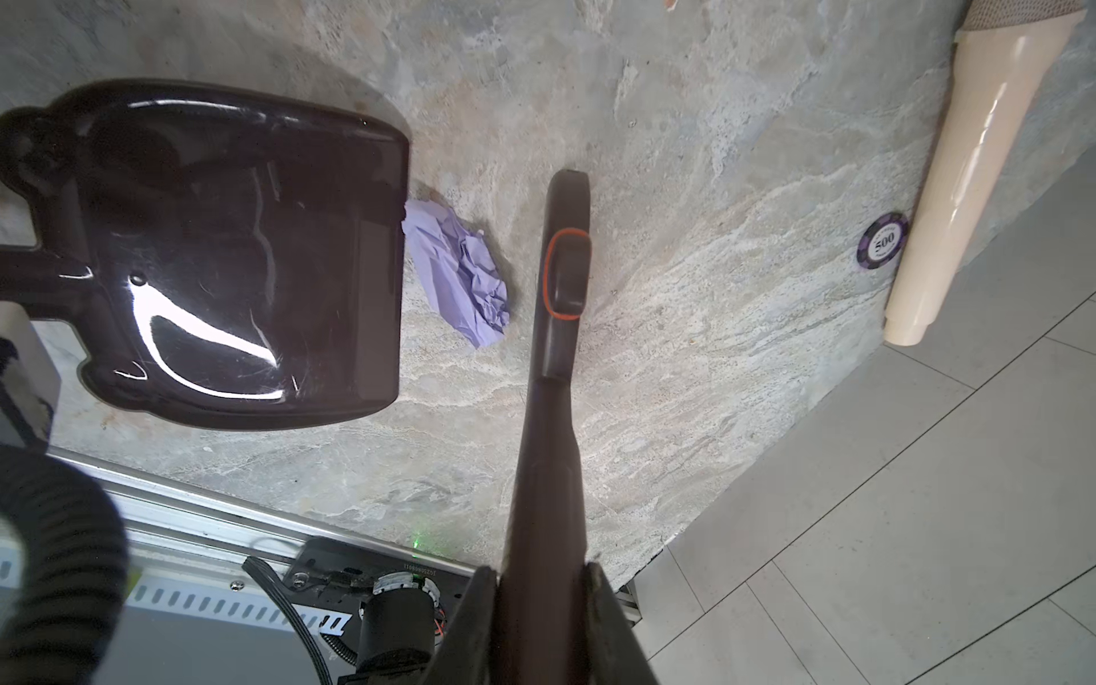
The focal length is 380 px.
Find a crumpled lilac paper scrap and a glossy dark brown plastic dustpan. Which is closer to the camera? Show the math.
Crumpled lilac paper scrap: pixel (460, 278), depth ≈ 23.8 cm
Glossy dark brown plastic dustpan: pixel (237, 254), depth ≈ 20.0 cm
Comparison: 20.0 < 23.8
Closer: glossy dark brown plastic dustpan
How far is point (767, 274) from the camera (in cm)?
29.4
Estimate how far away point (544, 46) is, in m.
0.198
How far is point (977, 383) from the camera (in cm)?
35.1
